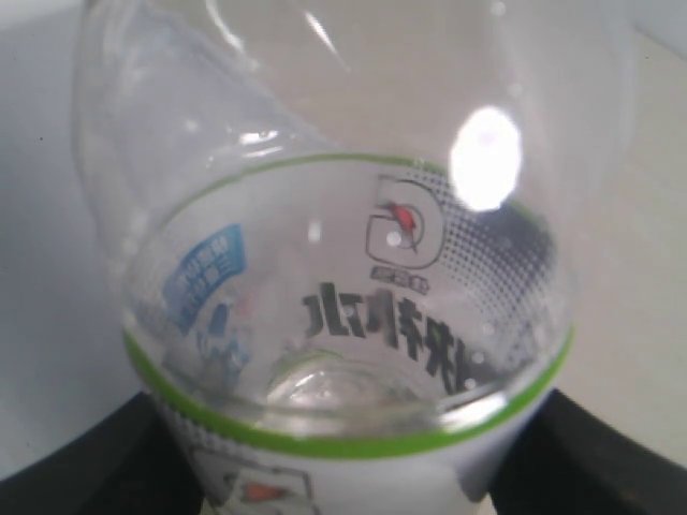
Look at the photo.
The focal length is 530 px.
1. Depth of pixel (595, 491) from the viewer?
6.9 cm.
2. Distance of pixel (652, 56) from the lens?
42.8 cm.
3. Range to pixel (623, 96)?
39.0 cm.
